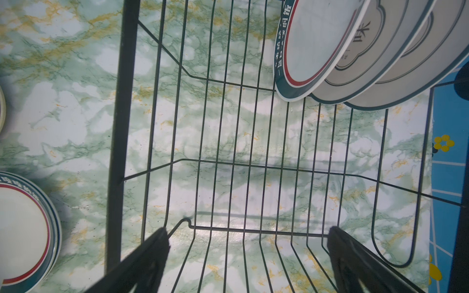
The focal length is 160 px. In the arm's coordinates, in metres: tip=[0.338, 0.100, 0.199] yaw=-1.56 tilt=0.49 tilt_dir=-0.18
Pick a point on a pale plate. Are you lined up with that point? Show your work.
Pale plate: pixel (393, 19)
Going straight down, the gripper lands at: (233, 178)
Error right in the picture ≈ 0.145 m
Error up in the picture ≈ 0.161 m
Picture right, in the arm's axes = (cos(yaw), sin(yaw)) = (cos(-1.56), sin(-1.56)) = (0.011, -1.000)
Picture up, in the arm's axes = (-sin(yaw), cos(yaw)) = (1.000, 0.011)
Move = error right × picture right + error up × picture up = 0.145 × (0.011, -1.000) + 0.161 × (1.000, 0.011) = (0.163, -0.143) m
New position = tip + move = (0.338, 0.100) + (0.163, -0.143) = (0.501, -0.043) m
Distance to move = √(0.163² + (-0.143)²) = 0.217 m
Lined up (within 0.02 m)? 0.217 ≥ 0.02, so no
